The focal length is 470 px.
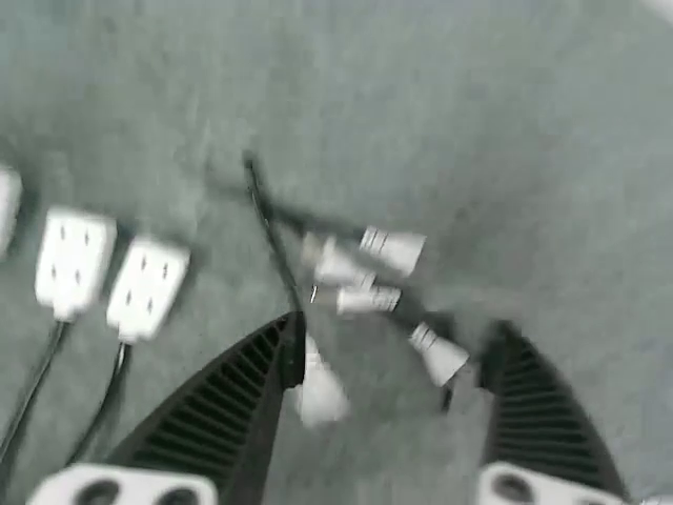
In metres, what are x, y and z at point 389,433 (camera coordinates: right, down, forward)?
(0.028, 0.117, 0.308)

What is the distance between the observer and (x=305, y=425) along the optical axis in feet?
0.973

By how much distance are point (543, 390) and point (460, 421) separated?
239mm

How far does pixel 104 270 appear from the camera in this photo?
27.2 centimetres

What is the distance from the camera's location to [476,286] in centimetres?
32.7

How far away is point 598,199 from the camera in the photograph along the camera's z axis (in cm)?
35.7

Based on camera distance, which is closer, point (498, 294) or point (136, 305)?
point (136, 305)

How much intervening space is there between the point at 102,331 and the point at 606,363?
34.1cm

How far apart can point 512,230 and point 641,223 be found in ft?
0.369

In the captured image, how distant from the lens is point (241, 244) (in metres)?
0.291

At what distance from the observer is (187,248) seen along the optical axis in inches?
11.20

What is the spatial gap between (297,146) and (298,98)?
0.031 metres

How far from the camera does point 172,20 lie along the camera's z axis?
0.947ft

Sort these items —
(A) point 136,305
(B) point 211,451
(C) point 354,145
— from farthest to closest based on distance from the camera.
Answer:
(C) point 354,145 > (A) point 136,305 > (B) point 211,451

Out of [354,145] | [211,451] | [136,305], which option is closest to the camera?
[211,451]

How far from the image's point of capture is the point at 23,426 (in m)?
0.264

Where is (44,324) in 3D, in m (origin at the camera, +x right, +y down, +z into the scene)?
(-0.169, 0.040, 0.267)

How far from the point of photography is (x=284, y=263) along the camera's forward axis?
0.973 feet

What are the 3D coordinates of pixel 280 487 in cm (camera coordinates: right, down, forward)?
(-4.0, 14.5, 29.4)

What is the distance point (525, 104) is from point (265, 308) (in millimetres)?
236

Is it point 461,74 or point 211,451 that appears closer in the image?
point 211,451

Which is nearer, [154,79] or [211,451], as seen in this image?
[211,451]

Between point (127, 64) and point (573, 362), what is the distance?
1.164 ft
